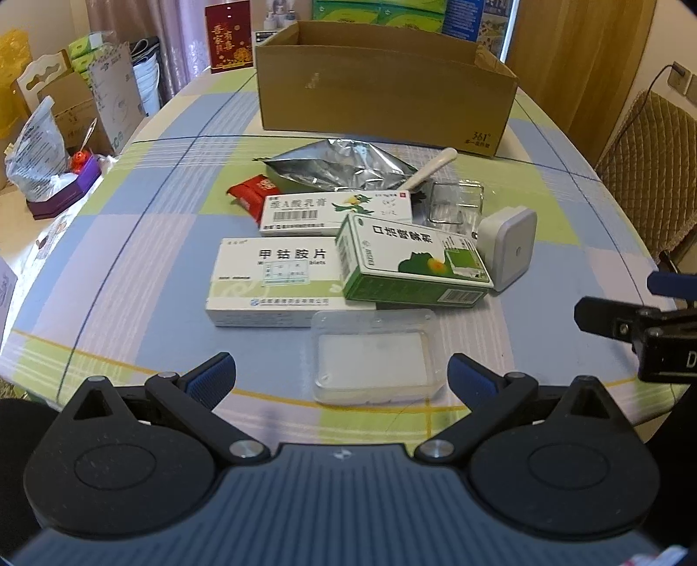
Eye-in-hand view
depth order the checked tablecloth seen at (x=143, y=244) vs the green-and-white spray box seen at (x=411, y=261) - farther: checked tablecloth
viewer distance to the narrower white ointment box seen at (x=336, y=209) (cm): 27.1
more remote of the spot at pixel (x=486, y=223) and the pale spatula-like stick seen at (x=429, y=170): pale spatula-like stick seen at (x=429, y=170)
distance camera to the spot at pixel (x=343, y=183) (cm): 30.4
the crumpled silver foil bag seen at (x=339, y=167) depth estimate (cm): 30.4
